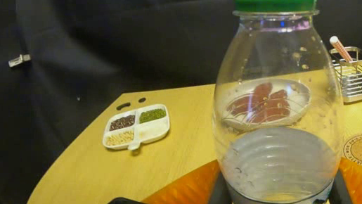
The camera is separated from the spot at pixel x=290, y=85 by 75 millimeters.
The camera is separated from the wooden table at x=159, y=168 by 355 millimeters.
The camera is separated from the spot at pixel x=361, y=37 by 531 millimeters.
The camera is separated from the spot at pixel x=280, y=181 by 88 millimeters.
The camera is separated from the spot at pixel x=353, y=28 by 524 millimeters.
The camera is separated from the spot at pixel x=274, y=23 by 72 millimeters.
